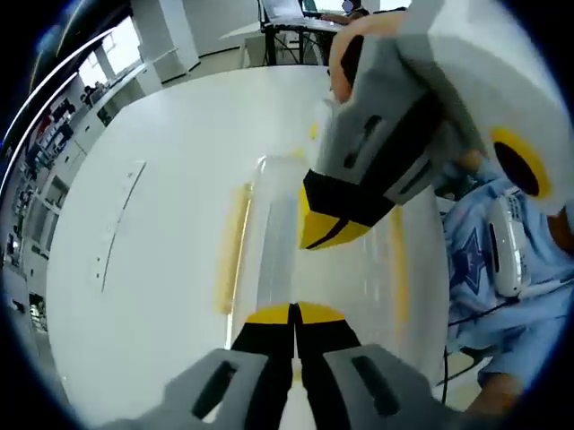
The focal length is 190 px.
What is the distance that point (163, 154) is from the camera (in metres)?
0.321

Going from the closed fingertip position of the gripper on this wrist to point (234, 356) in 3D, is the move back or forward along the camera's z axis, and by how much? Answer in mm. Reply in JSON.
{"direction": "back", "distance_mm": 75}

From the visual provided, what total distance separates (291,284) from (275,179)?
0.477ft

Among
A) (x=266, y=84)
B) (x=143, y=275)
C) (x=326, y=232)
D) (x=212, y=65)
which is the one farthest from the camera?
(x=212, y=65)

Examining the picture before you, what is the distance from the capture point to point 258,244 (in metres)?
0.227

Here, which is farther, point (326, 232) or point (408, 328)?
point (408, 328)

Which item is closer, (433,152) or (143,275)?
(433,152)

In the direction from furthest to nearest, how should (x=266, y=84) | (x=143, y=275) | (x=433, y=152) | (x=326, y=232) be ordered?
(x=266, y=84) > (x=143, y=275) > (x=326, y=232) > (x=433, y=152)

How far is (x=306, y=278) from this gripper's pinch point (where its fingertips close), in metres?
0.087

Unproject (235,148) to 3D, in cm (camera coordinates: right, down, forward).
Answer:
(-9.8, -11.4, 30.4)

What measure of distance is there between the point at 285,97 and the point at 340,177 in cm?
38.2

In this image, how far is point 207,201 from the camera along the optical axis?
0.851ft

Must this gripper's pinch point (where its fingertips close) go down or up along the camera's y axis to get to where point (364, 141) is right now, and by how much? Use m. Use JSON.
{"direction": "up", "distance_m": 0.080}

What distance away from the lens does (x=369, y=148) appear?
0.237ft

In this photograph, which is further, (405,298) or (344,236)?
(405,298)

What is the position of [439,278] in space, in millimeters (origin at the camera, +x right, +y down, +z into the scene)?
(200, 87, 188)

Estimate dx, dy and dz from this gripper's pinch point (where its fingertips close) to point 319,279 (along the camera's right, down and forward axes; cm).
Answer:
(3.4, 2.3, 8.0)

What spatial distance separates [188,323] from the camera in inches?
7.23

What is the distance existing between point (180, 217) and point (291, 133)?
22.9 centimetres

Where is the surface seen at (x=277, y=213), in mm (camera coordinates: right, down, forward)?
(-18, -1, 243)

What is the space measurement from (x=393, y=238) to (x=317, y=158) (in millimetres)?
190

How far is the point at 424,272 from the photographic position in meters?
0.194

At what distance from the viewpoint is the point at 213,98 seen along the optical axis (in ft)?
1.332

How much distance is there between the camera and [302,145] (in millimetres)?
295

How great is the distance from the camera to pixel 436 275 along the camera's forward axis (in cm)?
19.0

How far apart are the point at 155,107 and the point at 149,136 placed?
21.0cm

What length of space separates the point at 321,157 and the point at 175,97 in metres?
0.680
